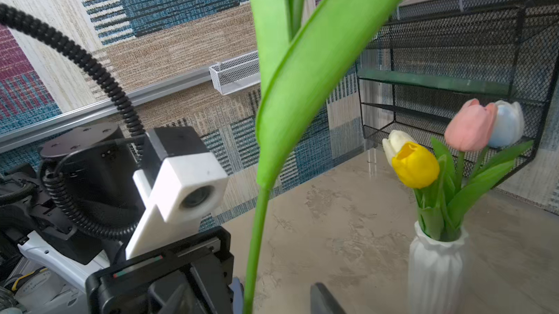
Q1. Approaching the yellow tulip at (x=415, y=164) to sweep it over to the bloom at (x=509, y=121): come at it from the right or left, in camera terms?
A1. left

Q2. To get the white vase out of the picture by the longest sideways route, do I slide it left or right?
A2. left

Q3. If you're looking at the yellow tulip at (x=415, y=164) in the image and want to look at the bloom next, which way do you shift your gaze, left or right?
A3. right

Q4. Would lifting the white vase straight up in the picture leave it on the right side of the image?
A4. yes

